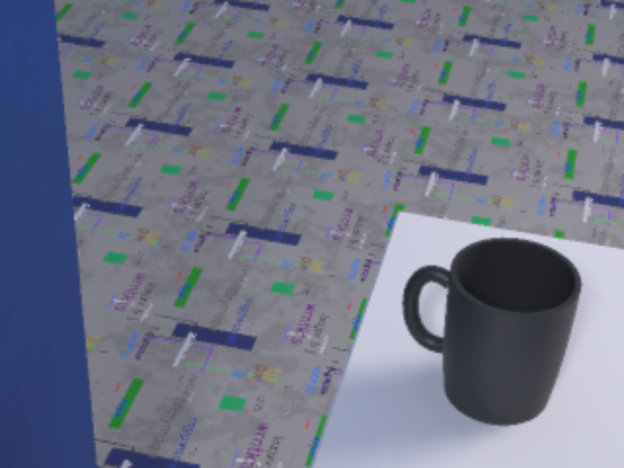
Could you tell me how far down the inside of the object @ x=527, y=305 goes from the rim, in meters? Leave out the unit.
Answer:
0.080
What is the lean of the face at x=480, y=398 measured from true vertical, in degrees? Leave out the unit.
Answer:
6
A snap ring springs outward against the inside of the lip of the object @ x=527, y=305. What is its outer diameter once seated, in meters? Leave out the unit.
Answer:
0.067
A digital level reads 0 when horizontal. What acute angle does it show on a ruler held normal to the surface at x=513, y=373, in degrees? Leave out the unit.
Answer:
3
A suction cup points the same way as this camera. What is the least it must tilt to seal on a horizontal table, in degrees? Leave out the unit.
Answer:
55
